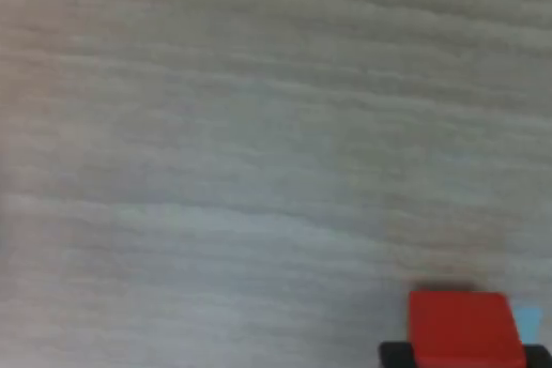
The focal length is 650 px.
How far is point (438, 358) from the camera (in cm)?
14.8
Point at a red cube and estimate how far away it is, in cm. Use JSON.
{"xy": [465, 341], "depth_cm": 15.4}
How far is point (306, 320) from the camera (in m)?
0.190
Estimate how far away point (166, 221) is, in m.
0.178
